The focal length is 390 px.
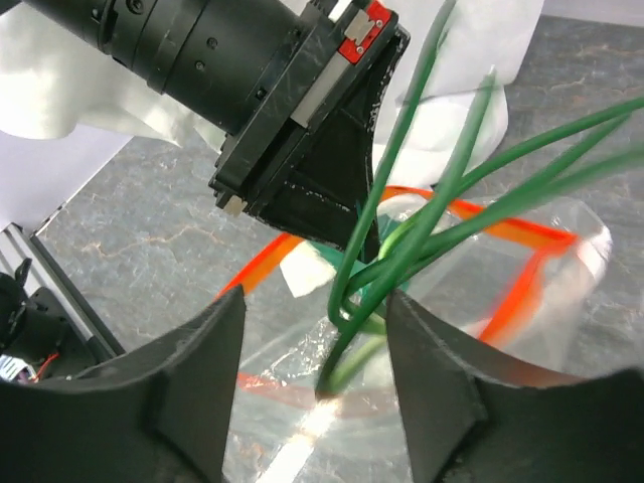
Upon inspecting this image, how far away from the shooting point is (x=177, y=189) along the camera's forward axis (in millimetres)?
611

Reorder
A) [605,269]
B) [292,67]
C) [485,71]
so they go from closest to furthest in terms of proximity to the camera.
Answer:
1. [292,67]
2. [605,269]
3. [485,71]

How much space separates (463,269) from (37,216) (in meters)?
0.763

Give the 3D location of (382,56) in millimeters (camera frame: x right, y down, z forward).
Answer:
(24, -71, 150)

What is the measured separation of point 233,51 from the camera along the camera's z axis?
140mm

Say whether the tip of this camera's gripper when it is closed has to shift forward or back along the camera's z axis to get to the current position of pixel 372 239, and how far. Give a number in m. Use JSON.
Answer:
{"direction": "forward", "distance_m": 0.068}

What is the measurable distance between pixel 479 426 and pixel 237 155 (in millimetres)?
122

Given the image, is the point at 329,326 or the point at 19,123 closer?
the point at 19,123

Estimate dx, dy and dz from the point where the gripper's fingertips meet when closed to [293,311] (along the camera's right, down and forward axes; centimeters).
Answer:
(-2.8, 5.7, 29.5)

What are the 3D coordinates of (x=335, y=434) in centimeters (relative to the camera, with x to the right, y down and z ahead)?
(1.5, 18.0, 36.8)

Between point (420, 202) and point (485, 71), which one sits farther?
point (485, 71)

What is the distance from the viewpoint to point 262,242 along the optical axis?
0.507 m

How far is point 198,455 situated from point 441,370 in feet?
0.194

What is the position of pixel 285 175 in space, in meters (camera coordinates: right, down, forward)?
(-0.015, -0.028, 0.168)

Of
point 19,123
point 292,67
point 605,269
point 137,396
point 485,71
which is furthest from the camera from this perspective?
point 485,71

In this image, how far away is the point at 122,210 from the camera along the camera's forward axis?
63.0 centimetres

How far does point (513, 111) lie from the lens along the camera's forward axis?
0.483m

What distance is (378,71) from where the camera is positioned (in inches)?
6.04

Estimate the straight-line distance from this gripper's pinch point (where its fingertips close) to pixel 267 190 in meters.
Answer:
0.052

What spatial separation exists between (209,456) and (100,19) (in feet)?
0.471

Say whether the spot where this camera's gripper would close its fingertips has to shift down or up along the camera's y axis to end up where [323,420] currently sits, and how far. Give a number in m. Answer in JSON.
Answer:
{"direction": "down", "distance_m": 0.150}

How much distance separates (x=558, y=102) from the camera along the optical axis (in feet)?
1.537

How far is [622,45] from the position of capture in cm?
47.9

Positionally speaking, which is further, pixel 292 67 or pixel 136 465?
pixel 292 67

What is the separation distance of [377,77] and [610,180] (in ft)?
1.218

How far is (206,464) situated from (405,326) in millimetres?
65

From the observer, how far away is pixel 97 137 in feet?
2.449
